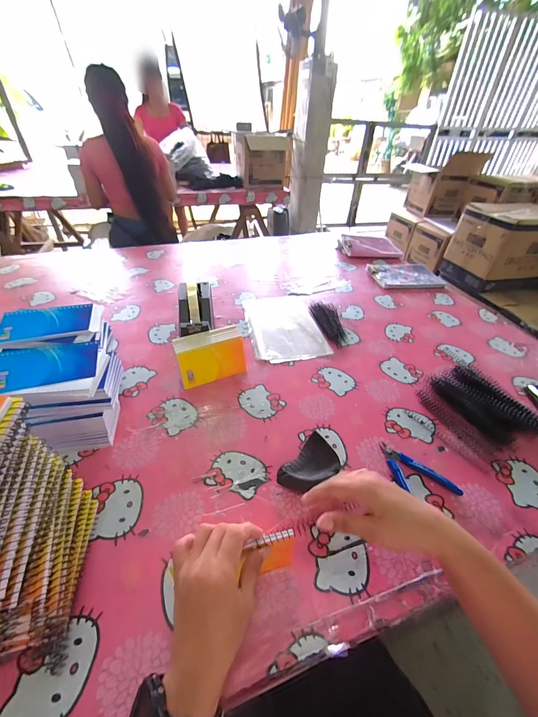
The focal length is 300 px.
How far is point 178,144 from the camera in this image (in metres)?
2.121

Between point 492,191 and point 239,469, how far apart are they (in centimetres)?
228.0

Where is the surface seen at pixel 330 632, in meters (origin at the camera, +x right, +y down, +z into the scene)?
(0.067, 0.298, 0.327)

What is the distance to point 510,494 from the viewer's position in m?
0.451

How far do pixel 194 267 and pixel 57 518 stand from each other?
882 millimetres

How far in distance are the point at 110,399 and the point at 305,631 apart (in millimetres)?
374

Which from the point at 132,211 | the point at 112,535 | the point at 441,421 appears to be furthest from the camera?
the point at 132,211

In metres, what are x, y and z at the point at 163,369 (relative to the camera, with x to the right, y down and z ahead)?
(-0.219, 0.022, 0.614)

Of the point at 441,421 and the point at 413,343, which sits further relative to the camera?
the point at 413,343

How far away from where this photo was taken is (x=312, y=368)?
64.1cm

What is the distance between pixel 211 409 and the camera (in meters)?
0.545

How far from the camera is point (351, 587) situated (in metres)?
0.358

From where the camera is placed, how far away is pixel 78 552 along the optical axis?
1.130ft

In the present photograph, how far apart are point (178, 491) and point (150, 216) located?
1567mm

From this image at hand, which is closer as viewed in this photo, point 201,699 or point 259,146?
point 201,699

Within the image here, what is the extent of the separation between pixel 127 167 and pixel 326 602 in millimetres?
1752

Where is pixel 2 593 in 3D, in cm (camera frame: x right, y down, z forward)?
(-19.4, 17.1, 21.4)

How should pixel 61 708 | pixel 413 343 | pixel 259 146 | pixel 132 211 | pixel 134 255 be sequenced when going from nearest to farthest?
pixel 61 708 < pixel 413 343 < pixel 134 255 < pixel 132 211 < pixel 259 146

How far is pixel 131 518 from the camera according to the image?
15.77 inches

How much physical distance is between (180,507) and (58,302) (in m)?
0.684

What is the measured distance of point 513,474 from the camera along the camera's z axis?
474 mm

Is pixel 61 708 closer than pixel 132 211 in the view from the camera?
Yes

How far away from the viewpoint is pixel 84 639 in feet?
1.020
